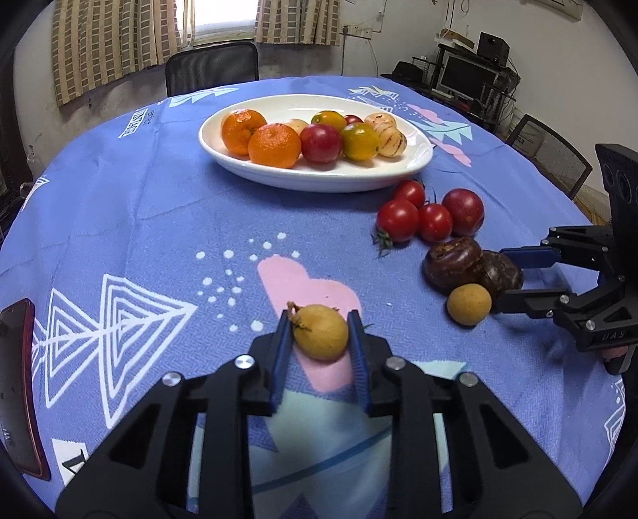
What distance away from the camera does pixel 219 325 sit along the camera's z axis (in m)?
0.120

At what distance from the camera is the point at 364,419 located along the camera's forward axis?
92mm

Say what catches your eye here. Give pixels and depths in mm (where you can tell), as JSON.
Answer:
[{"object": "red-cased phone", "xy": [18, 387]}, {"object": "yellow longan", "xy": [321, 337], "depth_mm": 101}, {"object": "black chair", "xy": [211, 68], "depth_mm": 756}, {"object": "monitor", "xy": [469, 76], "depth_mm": 1084}, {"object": "white plate", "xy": [319, 184], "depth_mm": 165}]

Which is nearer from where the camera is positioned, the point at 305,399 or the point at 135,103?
the point at 305,399

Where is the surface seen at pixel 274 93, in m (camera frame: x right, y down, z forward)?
(-0.089, -0.321, 0.411)

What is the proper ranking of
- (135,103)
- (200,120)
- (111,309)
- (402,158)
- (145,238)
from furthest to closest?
(135,103) → (200,120) → (402,158) → (145,238) → (111,309)

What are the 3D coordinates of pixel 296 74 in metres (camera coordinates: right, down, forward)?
(-0.125, -1.026, 1.128)

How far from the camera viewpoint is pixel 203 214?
0.171 m

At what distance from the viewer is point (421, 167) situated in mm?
182

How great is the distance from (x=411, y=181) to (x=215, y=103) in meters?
0.384

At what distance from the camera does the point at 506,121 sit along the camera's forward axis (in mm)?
1042

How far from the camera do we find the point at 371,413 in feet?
0.212

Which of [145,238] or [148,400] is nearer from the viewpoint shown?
[148,400]

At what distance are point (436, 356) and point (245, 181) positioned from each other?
193 mm

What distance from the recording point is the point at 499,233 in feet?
0.624

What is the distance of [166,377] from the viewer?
0.061m

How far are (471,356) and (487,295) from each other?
0.038m

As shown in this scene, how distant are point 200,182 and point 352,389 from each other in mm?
202
